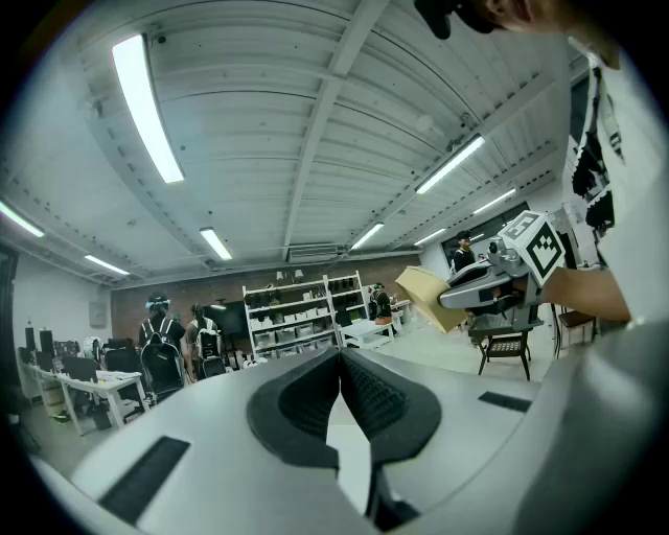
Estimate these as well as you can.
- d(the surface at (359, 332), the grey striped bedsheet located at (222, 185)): grey striped bedsheet not visible
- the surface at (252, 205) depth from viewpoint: 7 ft
